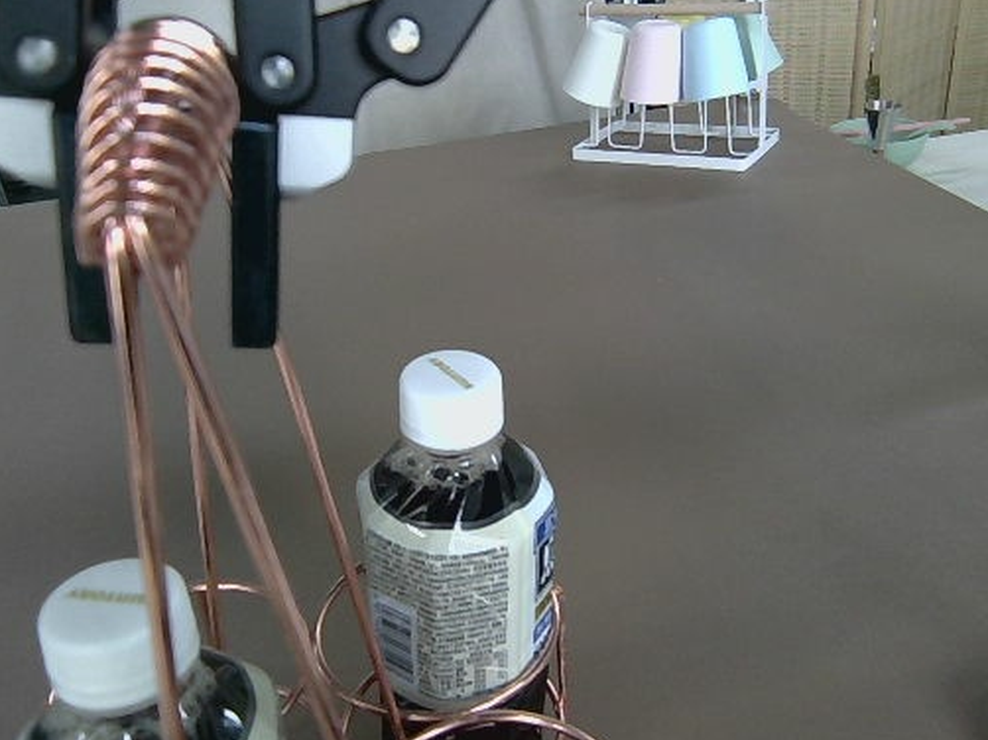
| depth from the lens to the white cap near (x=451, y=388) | 26 centimeters |
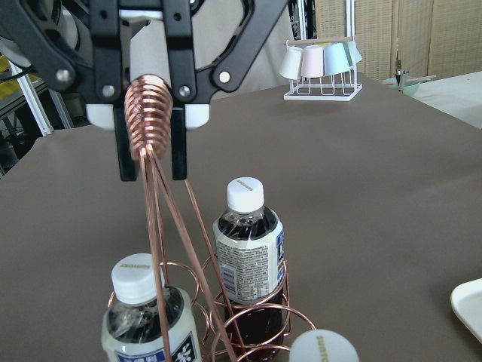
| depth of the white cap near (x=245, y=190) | 28 centimeters |
